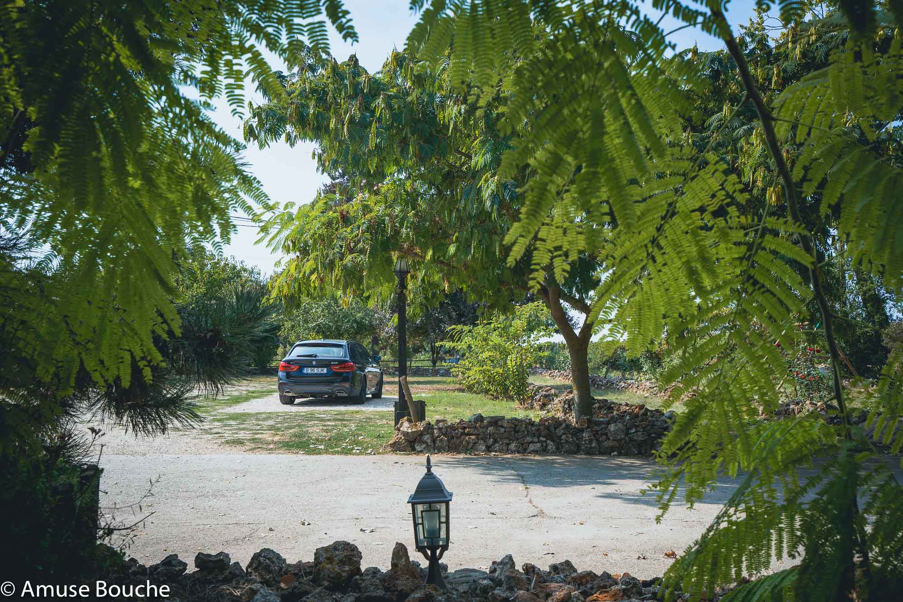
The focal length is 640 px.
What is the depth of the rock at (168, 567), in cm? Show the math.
Endpoints: (154, 579), (184, 561)
Physical size: about 22.6 cm
Size in the image = sqrt((184 - 154)^2 + (579 - 561)^2) = 35 px
Distance from the camera = focal length * physical size / size in the image = 640 * 22.6 / 35 = 413.3 cm
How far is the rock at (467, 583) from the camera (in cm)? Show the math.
Endpoints: (446, 585), (494, 585)
Physical size: about 34.5 cm
Size in the image = 494 - 446 = 48 px
Distance from the camera = focal length * physical size / size in the image = 640 * 34.5 / 48 = 460.0 cm
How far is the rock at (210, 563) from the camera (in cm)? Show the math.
Endpoints: (194, 563), (230, 562)
Physical size: about 24.1 cm
Size in the image = sqrt((230 - 194)^2 + (563 - 562)^2) = 36 px
Distance from the camera = focal length * physical size / size in the image = 640 * 24.1 / 36 = 428.4 cm
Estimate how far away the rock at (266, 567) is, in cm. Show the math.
Endpoints: (251, 556), (281, 575)
Physical size: about 23.6 cm
Size in the image = sqrt((281 - 251)^2 + (575 - 556)^2) = 36 px
Distance from the camera = focal length * physical size / size in the image = 640 * 23.6 / 36 = 419.6 cm
